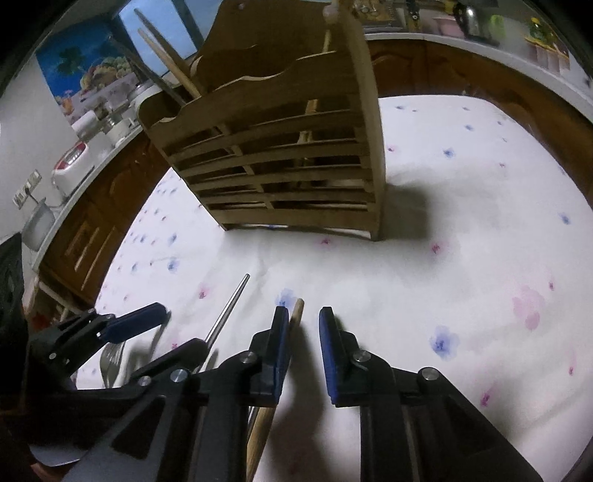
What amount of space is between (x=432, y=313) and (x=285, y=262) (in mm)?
94

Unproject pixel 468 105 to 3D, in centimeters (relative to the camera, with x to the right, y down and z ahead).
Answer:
(23.4, -20.7, 20.0)

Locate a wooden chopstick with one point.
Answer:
(293, 323)

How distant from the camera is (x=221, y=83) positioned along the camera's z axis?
0.280 feet

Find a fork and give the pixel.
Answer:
(111,362)

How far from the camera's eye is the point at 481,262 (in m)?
0.102

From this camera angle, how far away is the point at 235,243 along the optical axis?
17.4 cm

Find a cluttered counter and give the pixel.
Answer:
(85,141)

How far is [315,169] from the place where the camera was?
0.355ft

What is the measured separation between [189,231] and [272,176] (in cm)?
13.0

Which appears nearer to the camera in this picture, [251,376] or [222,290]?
[251,376]

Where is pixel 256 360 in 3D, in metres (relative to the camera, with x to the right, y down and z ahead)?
(-0.016, 0.039, 0.077)

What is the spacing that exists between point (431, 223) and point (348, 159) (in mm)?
72

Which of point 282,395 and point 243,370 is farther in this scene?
point 282,395

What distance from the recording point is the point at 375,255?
0.130 metres

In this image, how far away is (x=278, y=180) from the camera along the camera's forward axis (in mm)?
121

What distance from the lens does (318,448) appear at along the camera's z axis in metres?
0.079

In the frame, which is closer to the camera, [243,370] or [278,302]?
[243,370]

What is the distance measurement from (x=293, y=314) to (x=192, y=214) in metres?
0.168

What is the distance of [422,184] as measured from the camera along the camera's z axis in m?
0.148
